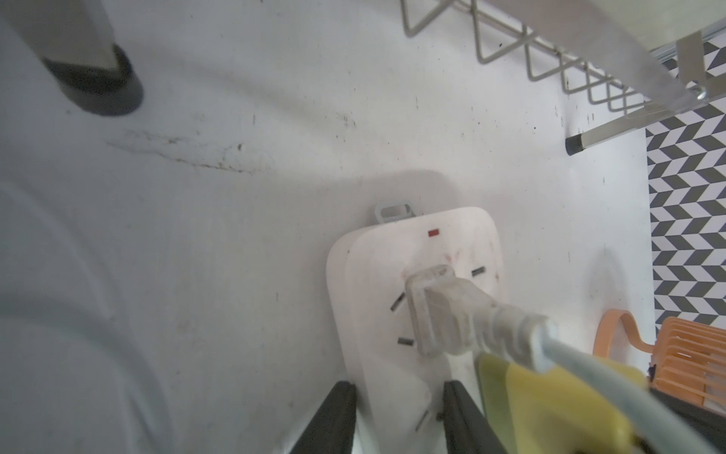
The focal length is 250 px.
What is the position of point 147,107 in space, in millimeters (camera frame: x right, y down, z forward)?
(-72, -37, 80)

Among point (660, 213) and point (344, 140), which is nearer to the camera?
point (344, 140)

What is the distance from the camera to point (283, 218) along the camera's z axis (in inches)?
3.97

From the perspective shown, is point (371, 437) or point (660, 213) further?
point (660, 213)

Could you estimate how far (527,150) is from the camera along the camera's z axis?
0.21m

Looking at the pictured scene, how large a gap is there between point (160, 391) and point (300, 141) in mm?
93

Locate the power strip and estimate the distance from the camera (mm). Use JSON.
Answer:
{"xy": [378, 265], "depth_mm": 94}

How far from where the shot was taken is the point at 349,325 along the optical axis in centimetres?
9.2

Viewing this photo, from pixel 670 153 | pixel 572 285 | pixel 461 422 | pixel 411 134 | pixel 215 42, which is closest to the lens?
pixel 461 422

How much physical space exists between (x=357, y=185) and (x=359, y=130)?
0.083 ft

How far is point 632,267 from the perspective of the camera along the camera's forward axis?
1.250 ft

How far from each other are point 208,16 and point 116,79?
0.04m

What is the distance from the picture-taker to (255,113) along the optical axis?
0.316ft

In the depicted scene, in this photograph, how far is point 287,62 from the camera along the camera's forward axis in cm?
10.4

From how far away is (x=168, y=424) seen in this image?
80 mm

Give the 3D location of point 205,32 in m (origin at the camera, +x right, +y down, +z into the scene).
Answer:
(-0.059, -0.066, 0.089)

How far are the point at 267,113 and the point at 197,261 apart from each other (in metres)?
0.06

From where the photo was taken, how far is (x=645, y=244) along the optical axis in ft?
1.50
